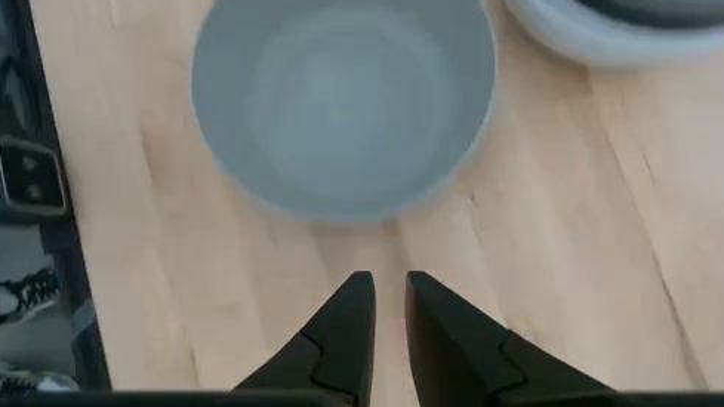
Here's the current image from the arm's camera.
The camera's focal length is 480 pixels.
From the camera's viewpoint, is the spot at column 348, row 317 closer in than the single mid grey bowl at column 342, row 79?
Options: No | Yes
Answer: Yes
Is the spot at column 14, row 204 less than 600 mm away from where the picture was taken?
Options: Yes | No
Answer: Yes
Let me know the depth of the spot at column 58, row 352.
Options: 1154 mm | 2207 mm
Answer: 1154 mm
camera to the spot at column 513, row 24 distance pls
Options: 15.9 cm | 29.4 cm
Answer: 29.4 cm
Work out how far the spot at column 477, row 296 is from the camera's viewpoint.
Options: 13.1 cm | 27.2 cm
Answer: 27.2 cm
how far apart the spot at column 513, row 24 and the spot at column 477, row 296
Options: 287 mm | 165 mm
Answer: 165 mm
